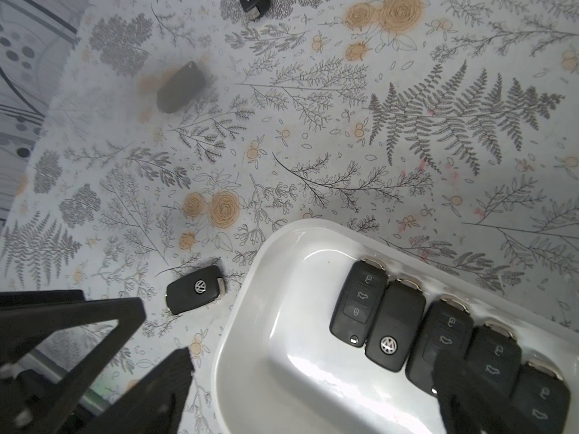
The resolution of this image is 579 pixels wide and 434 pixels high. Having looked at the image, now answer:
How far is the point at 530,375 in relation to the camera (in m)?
0.164

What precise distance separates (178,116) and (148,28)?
147mm

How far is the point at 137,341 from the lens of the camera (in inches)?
12.07

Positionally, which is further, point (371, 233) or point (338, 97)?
point (338, 97)

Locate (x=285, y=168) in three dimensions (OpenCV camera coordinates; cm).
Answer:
(-0.3, -4.7, 27.2)

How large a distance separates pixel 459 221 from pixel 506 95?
112 mm

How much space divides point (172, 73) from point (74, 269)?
10.58 inches

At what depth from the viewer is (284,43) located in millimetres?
295

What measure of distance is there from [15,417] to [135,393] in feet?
0.298

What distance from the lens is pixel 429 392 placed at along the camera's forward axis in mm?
182

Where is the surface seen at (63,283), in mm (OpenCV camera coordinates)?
(-292, 81, 360)

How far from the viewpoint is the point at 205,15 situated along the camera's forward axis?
34.3 centimetres

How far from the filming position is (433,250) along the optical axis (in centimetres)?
21.2

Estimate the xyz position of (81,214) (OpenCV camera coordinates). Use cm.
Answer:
(-27.7, -0.3, 36.8)

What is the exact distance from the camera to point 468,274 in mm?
200

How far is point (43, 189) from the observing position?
1.316 feet

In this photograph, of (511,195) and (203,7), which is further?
(203,7)

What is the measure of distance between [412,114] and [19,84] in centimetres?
58.8

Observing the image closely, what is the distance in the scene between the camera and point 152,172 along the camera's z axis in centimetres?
33.6

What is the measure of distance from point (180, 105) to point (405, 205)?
0.286 m

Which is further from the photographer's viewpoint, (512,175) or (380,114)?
(380,114)

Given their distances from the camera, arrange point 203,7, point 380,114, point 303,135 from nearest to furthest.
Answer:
point 380,114 → point 303,135 → point 203,7

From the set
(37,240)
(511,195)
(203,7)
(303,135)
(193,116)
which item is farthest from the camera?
(37,240)
